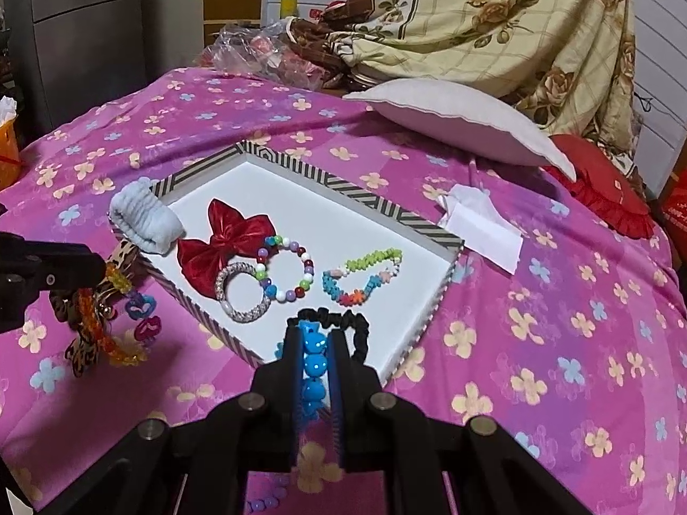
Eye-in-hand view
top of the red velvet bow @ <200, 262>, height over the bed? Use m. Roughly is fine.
0.03 m.
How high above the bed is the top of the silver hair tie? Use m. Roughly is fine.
0.02 m.
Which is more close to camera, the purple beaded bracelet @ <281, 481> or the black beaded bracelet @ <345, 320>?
The purple beaded bracelet.
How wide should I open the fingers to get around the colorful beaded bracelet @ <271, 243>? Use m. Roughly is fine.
0.06 m.
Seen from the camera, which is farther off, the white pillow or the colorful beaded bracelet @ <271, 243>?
The white pillow.
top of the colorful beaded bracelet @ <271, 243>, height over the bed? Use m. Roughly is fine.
0.02 m.
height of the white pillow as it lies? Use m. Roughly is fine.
0.12 m.
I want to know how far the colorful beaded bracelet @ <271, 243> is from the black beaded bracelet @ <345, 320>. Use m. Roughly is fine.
0.11 m.
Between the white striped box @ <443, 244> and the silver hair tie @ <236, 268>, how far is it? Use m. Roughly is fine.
0.22 m.
